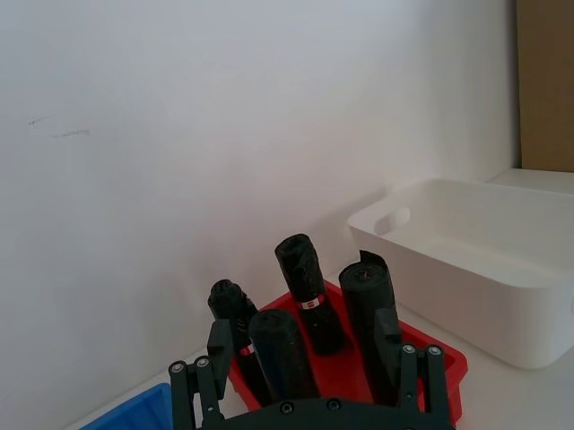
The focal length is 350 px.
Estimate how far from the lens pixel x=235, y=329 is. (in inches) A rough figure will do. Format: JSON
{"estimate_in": 14}
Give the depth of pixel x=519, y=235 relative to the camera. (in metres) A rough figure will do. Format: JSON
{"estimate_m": 0.50}
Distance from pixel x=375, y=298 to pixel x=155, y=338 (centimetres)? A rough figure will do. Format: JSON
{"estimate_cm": 35}
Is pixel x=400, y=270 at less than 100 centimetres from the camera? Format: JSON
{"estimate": true}
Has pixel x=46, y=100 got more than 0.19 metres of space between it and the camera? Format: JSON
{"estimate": true}
